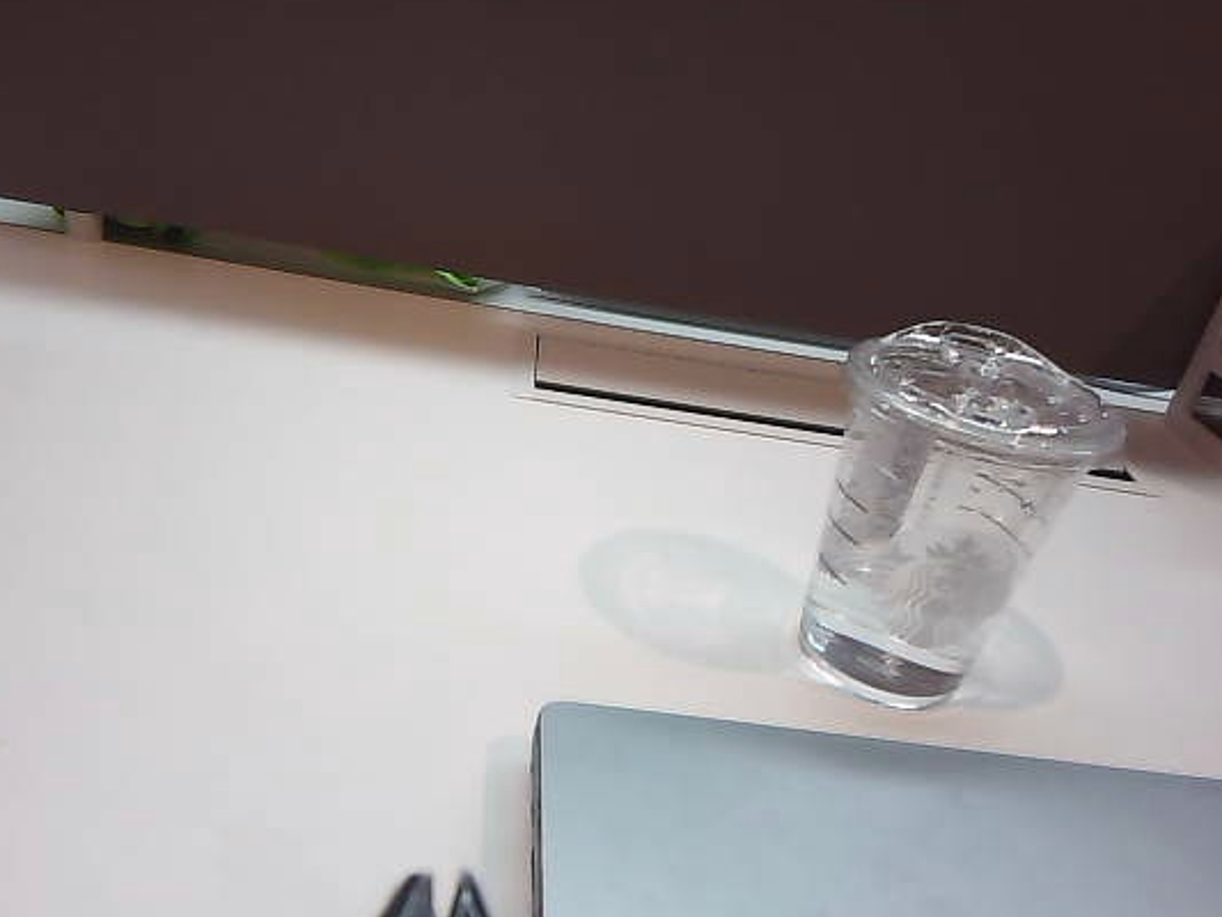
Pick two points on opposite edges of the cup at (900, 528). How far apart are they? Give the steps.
True size ≈ 14.3 cm
Opposite edges: (809, 662), (1027, 344)
Size in the image = √((1027 − 809)² + (662 − 344)²) = 386 px
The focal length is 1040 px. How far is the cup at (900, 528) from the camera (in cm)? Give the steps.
Distance = focal length × true size / size in the image = 1040 × 14.3 / 386 = 38.5 cm
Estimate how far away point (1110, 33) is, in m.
0.623
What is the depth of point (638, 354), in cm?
69.2
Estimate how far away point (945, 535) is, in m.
0.354
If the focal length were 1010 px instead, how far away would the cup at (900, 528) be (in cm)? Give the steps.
Distance = focal length × true size / size in the image = 1010 × 14.3 / 386 = 37.4 cm
